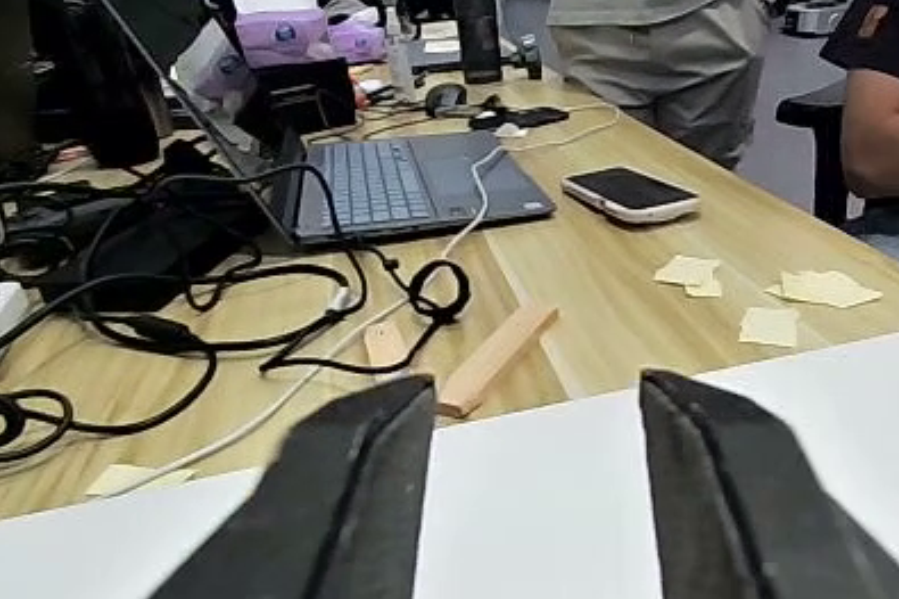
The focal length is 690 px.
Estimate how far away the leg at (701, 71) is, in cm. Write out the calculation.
Real size: about 15.8 cm
Edge pixels: (665, 67), (758, 79)
Size in the image = sqrt((758 - 665)^2 + (79 - 67)^2) = 94 px
Depth = focal length * real size / size in the image = 690 * 15.8 / 94 = 116.0 cm
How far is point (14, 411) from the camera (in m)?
0.385
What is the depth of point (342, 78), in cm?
103.3
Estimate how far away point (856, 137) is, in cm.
76.8
